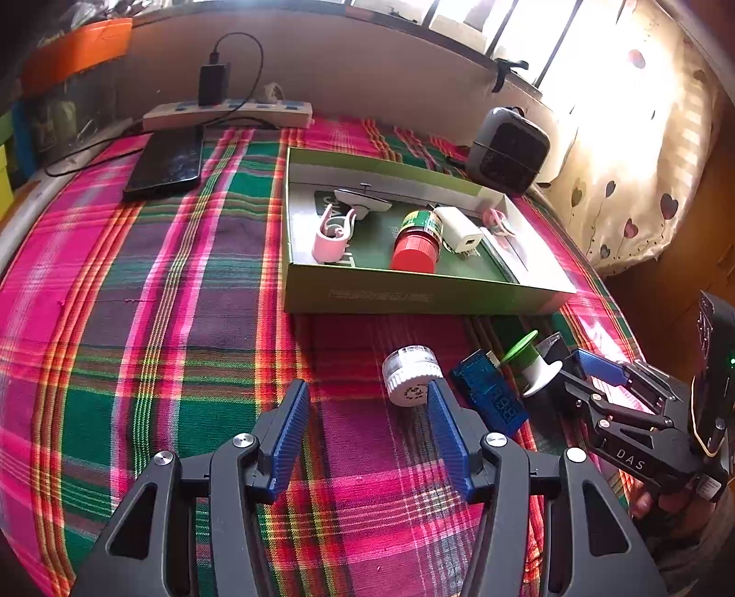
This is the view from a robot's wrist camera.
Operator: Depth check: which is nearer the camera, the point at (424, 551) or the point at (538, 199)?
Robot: The point at (424, 551).
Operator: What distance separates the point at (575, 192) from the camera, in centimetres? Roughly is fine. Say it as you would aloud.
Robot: Fifty centimetres.
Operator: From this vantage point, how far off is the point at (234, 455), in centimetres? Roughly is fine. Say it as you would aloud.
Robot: Seven centimetres.
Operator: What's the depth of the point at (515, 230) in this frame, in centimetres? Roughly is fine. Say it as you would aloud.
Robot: Twenty-seven centimetres.
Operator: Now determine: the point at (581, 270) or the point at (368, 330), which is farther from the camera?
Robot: The point at (581, 270).
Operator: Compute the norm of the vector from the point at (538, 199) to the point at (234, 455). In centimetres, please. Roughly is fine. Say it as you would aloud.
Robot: Sixty-one centimetres.
